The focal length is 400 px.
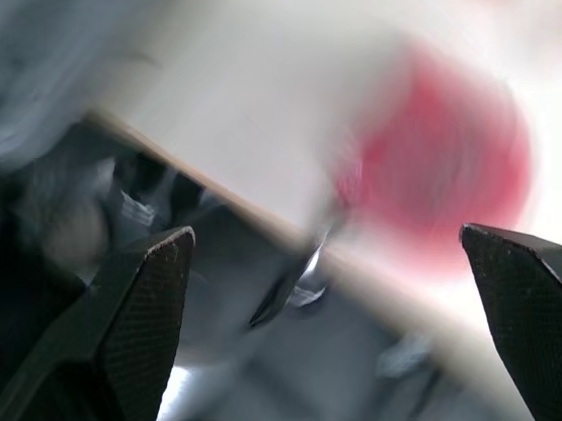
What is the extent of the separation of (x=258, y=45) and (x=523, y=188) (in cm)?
11.3

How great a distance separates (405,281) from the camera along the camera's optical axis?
0.137 m

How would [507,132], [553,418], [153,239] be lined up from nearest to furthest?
1. [553,418]
2. [153,239]
3. [507,132]

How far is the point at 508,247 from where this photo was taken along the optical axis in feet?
0.259

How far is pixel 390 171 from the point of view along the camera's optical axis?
142 mm

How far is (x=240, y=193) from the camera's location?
0.153m

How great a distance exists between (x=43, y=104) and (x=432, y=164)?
149 mm

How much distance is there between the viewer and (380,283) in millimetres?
139

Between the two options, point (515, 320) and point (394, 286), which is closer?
point (515, 320)

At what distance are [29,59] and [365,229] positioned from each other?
149 millimetres

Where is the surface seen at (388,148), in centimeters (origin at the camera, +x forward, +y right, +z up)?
(14.3, 3.9, 2.3)

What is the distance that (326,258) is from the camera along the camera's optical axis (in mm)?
144

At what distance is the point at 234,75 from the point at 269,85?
0.015 meters

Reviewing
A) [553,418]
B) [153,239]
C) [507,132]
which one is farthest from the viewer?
[507,132]

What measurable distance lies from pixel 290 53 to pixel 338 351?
773mm

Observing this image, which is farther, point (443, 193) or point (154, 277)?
point (443, 193)

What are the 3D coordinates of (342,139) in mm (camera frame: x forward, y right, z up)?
(147, 23, 27)

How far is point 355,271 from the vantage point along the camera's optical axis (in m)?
0.141

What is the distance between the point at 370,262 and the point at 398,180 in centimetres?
3.1

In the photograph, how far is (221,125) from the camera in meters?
0.157

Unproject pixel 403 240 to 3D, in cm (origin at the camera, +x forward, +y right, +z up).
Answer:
(13.9, 4.3, -1.1)

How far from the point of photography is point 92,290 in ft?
0.220
